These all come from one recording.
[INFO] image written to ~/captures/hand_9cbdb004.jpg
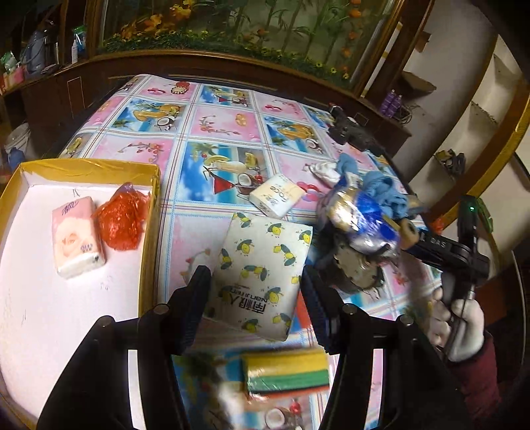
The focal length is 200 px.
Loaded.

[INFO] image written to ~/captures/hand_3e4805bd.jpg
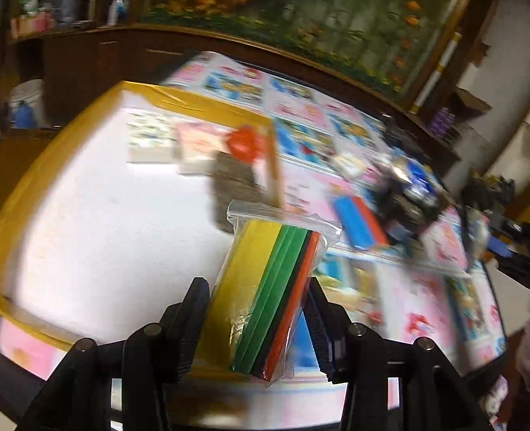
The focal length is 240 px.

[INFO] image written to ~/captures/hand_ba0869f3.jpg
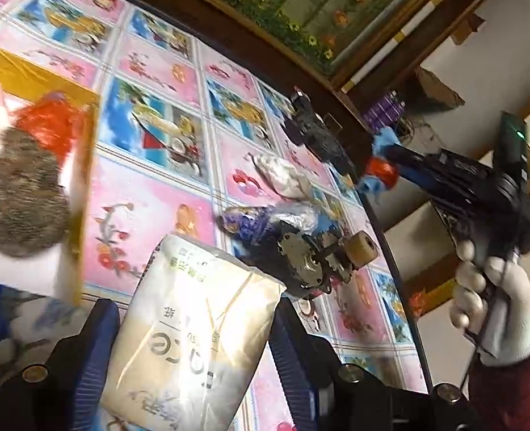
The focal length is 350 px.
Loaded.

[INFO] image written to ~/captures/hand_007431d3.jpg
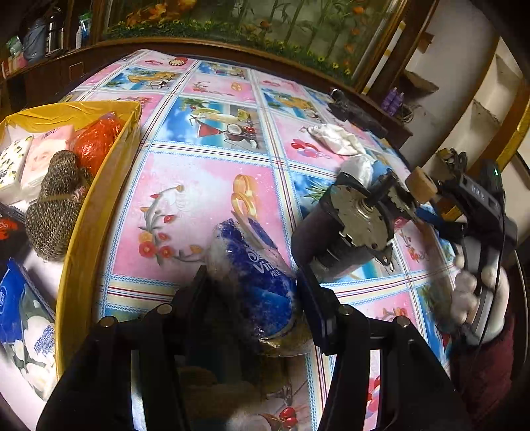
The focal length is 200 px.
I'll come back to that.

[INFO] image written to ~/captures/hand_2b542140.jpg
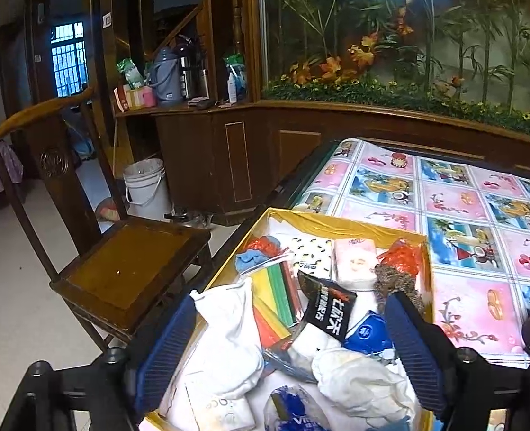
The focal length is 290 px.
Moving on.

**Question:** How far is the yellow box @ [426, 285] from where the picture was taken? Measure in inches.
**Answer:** 11.1 in

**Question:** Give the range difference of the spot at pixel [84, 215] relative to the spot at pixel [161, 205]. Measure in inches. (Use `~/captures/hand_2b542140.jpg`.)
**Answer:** -40.3 in

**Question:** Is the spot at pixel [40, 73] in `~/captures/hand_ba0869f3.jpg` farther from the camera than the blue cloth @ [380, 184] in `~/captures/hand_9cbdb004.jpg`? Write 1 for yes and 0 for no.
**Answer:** 1

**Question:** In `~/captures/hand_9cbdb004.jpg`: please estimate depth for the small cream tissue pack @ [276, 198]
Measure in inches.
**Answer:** 9.8 in

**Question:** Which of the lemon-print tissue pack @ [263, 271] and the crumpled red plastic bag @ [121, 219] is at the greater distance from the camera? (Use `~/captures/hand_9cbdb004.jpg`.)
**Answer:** the crumpled red plastic bag

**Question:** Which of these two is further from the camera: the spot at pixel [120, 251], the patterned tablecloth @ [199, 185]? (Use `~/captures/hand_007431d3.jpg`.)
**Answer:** the patterned tablecloth @ [199, 185]

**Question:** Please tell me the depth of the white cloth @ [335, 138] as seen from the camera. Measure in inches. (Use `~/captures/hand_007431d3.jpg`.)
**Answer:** 10.5 in

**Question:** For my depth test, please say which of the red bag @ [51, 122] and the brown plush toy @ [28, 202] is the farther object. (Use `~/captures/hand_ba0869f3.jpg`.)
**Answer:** the red bag

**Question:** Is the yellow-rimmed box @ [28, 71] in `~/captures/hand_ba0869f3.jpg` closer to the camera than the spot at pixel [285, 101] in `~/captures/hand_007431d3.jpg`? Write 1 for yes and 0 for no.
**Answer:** 1

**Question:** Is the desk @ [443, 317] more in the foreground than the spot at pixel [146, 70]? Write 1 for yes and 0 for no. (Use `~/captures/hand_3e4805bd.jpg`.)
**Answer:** 1

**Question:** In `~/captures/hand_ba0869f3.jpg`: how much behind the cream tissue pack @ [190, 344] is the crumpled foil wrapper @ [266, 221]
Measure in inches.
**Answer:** 8.3 in

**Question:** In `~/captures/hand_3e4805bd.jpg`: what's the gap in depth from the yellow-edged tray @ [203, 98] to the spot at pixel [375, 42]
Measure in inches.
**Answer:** 31.2 in

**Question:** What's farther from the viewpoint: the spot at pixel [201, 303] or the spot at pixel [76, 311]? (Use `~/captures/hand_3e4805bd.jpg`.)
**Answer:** the spot at pixel [76, 311]

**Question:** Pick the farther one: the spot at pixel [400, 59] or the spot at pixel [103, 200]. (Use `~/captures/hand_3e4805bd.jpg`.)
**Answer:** the spot at pixel [400, 59]

